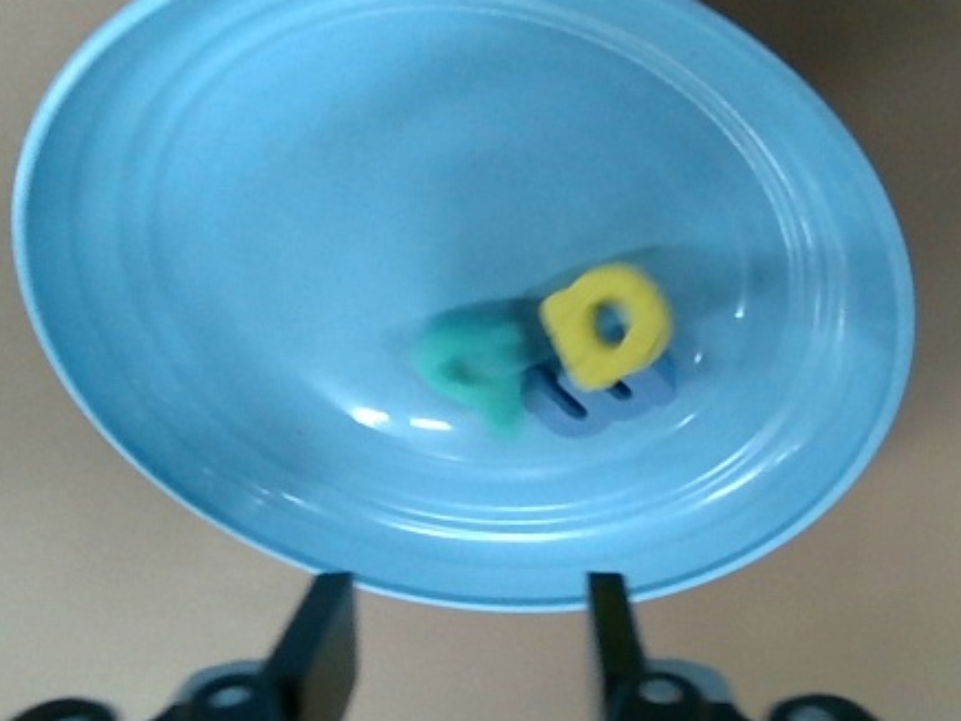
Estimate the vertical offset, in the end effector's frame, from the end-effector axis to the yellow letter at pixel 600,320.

up: 5.3 cm

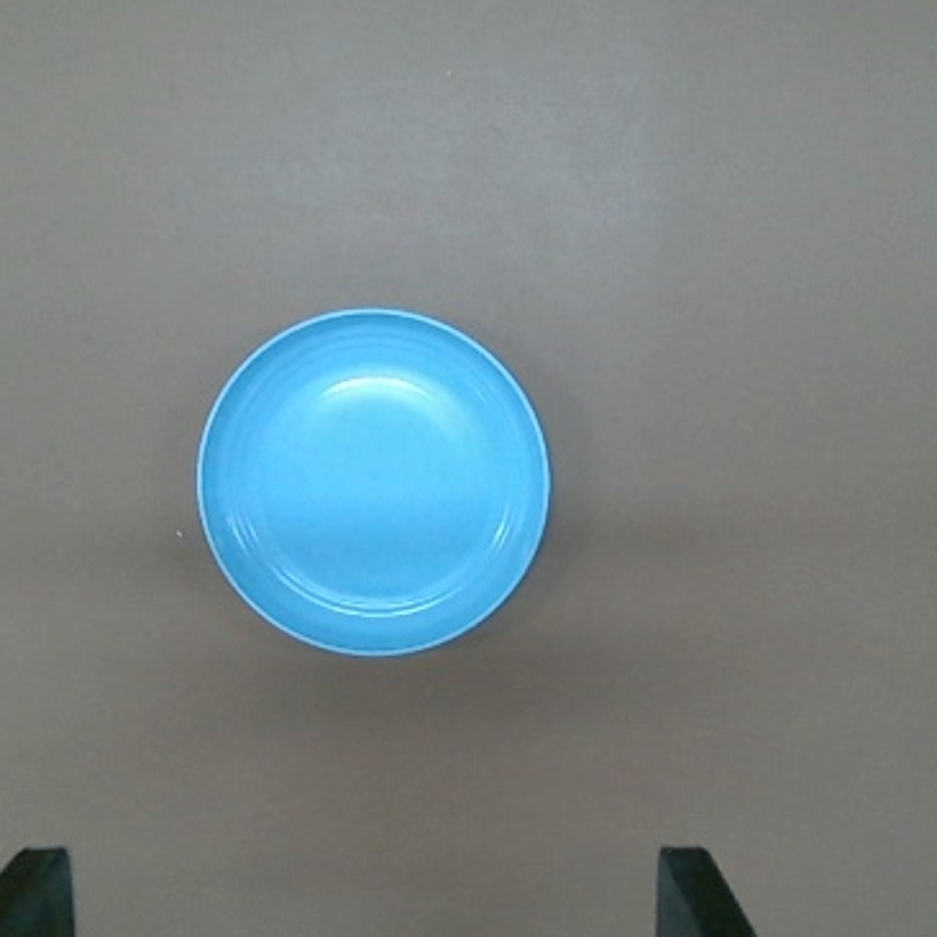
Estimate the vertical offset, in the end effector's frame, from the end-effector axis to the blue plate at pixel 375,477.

up: 3.6 cm

